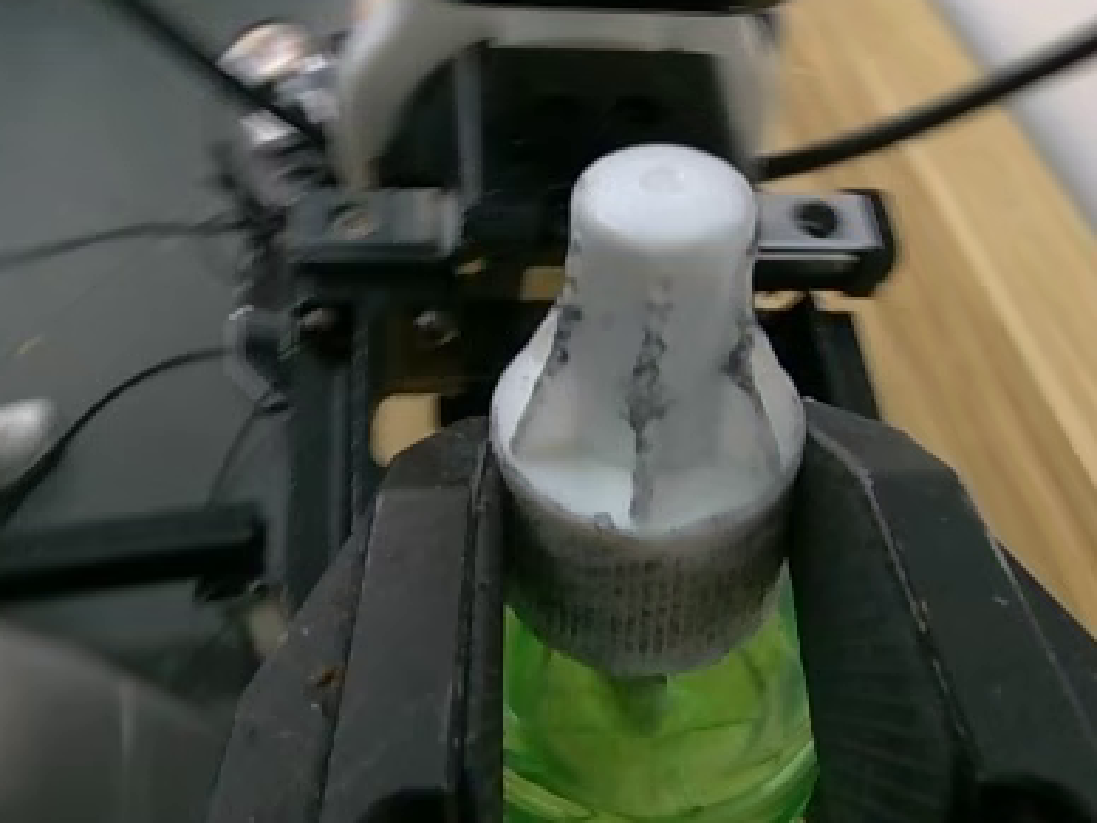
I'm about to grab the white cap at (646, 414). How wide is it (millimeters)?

It measures about 25 mm.

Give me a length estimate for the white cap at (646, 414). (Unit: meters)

0.044 m end to end.

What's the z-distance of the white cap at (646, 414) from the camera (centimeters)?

Looks like 8.3 cm.

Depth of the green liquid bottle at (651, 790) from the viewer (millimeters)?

Depth: 104 mm.

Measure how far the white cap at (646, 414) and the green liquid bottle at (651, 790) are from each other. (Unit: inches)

About 1.7 in apart.

